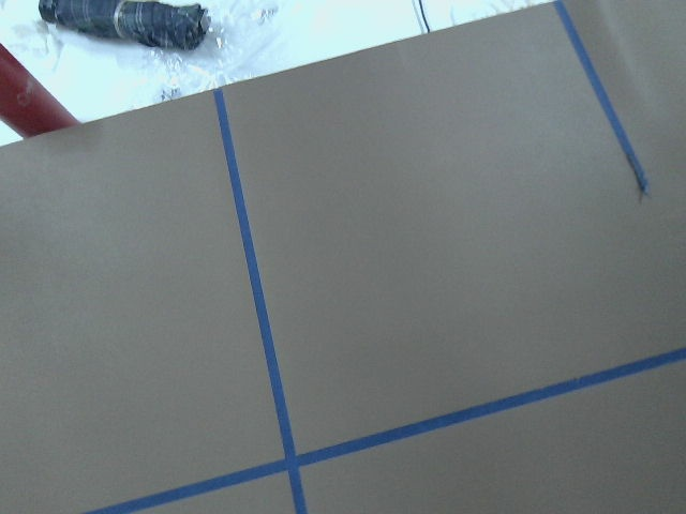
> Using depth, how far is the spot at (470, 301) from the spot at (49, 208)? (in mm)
446
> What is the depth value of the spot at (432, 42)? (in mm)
561
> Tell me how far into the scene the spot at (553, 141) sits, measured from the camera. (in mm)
522
